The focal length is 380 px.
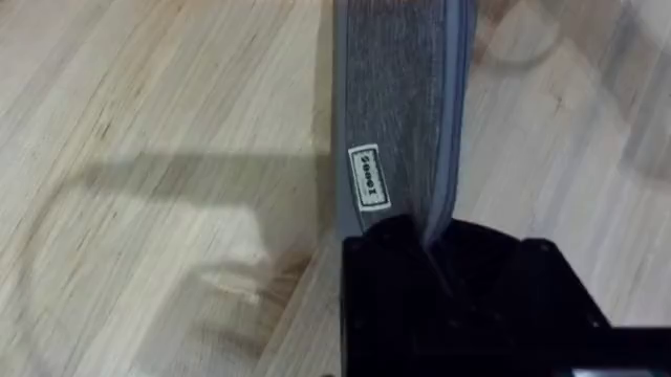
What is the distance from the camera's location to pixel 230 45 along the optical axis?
245 mm

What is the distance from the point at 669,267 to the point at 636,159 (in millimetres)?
96

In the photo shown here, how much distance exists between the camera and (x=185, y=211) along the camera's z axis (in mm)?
233

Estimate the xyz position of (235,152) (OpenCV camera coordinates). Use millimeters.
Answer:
(-62, -25, 242)

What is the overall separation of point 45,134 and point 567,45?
0.376 metres

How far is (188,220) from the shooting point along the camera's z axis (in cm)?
23.4

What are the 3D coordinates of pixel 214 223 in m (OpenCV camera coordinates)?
(-0.073, 0.019, 0.237)

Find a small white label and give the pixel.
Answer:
[364, 174]

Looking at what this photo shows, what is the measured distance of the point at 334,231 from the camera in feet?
0.835

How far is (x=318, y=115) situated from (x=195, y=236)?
0.362ft

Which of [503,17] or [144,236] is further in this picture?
[503,17]

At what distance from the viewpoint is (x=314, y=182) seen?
0.831ft

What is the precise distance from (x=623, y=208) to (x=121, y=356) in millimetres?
382

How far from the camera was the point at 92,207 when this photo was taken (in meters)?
0.222

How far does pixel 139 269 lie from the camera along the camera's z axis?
0.741ft

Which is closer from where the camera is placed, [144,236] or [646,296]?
[144,236]

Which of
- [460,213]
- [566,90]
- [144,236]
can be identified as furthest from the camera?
[566,90]

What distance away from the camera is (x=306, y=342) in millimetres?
247

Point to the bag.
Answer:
[404,105]
